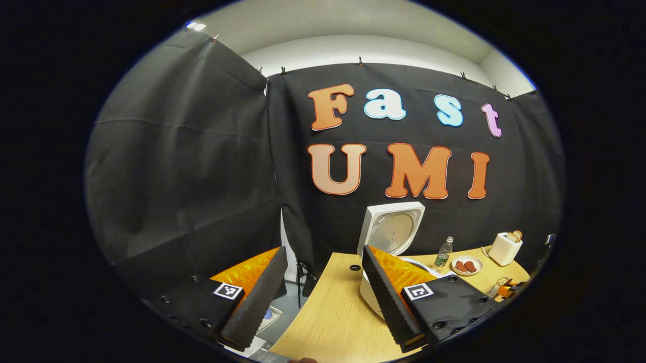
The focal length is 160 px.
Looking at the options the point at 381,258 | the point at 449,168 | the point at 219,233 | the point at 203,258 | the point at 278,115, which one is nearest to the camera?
the point at 381,258

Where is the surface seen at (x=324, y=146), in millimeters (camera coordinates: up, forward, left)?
(223, 868, -11)

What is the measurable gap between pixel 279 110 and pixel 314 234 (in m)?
0.981

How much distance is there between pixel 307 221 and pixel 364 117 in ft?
2.632

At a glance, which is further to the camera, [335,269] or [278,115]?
[278,115]

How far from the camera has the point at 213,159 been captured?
53.1 cm

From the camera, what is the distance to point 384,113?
0.748 metres

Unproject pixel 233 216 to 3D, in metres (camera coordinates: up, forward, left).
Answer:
(-0.165, 0.601, 0.377)

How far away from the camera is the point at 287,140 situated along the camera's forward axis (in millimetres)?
957

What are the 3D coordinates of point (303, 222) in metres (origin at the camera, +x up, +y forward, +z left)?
(-0.305, 1.028, 0.127)

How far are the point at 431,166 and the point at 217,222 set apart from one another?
39.96 inches

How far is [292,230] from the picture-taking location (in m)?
1.013

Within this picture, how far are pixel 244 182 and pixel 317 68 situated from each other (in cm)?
96.1

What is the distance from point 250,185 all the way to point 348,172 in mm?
510

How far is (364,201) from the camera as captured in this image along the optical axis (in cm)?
82.6

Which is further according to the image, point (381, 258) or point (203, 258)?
point (203, 258)

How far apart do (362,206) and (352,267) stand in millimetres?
372

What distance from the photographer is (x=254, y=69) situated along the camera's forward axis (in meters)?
0.774

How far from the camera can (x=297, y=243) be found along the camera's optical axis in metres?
1.027

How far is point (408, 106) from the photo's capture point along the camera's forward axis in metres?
0.701

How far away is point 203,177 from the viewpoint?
478 mm

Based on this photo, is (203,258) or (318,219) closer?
(203,258)

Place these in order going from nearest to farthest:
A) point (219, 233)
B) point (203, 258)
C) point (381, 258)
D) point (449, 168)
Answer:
1. point (381, 258)
2. point (203, 258)
3. point (219, 233)
4. point (449, 168)
